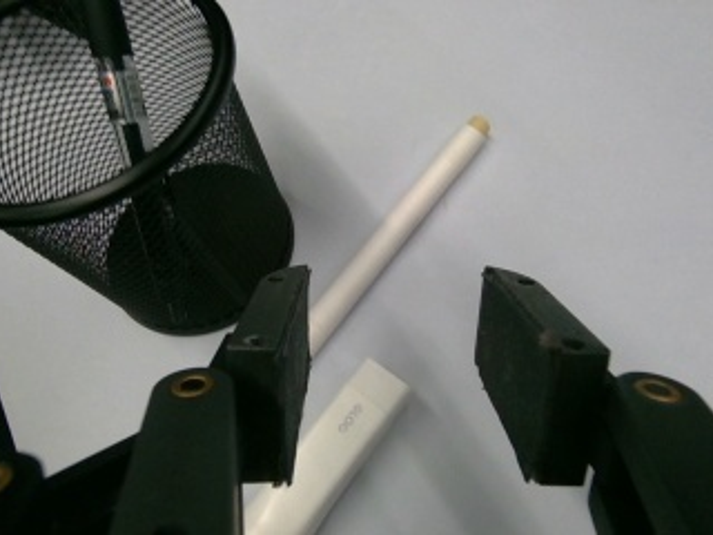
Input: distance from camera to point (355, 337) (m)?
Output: 0.190
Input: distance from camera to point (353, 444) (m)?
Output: 0.154
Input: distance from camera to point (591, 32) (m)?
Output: 0.250
